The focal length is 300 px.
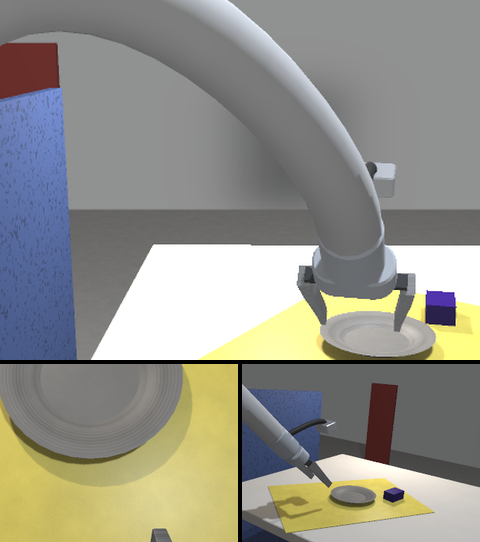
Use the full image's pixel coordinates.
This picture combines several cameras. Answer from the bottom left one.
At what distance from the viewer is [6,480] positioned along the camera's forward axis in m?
0.213

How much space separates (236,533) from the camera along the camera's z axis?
0.223 meters

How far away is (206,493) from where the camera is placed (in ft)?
0.748

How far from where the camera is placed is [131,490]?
0.728 feet

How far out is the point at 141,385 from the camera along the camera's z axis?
0.239 meters

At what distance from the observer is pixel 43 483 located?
0.216m

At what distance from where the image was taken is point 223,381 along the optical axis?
0.831 feet

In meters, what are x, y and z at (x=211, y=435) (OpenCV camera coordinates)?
(0.070, -0.014, 0.240)

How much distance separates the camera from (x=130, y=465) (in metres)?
0.227

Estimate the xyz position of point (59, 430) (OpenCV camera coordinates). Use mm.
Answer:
(-45, -17, 216)

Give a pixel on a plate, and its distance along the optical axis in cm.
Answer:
(90, 376), 23.7 cm
